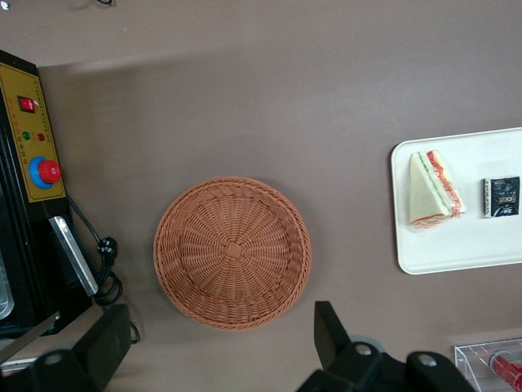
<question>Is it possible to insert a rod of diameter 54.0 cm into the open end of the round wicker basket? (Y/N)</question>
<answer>N</answer>
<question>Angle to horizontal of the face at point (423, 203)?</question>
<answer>approx. 86°</answer>
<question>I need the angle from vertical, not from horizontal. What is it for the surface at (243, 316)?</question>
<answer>approx. 42°</answer>
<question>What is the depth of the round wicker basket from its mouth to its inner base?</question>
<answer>approx. 4.4 cm</answer>
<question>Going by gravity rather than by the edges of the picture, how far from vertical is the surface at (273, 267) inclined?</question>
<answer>approx. 84°</answer>
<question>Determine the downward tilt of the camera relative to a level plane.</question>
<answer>approx. 84°</answer>
